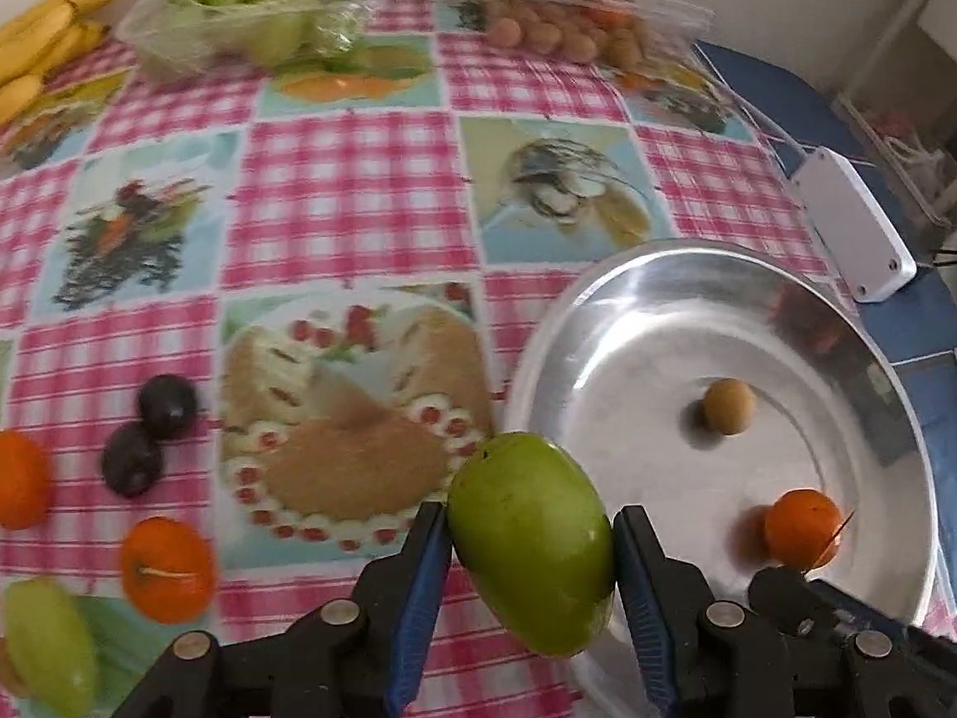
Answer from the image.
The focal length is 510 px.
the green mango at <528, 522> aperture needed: 33 mm.
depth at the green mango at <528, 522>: 99 mm.
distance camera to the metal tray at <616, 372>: 222 mm.
